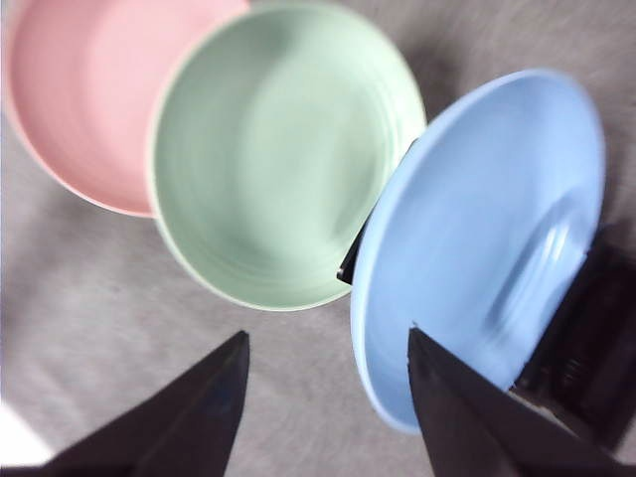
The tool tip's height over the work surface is 8.9 inches.
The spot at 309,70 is 3.9 inches above the work surface.
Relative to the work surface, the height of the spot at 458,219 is 4.1 inches.
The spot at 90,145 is 3.6 inches above the work surface.
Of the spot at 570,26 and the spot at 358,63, the spot at 358,63 is higher.
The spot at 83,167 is 3.8 inches above the work surface.
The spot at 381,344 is 5.0 inches above the work surface.
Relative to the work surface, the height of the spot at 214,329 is 0.0 inches.
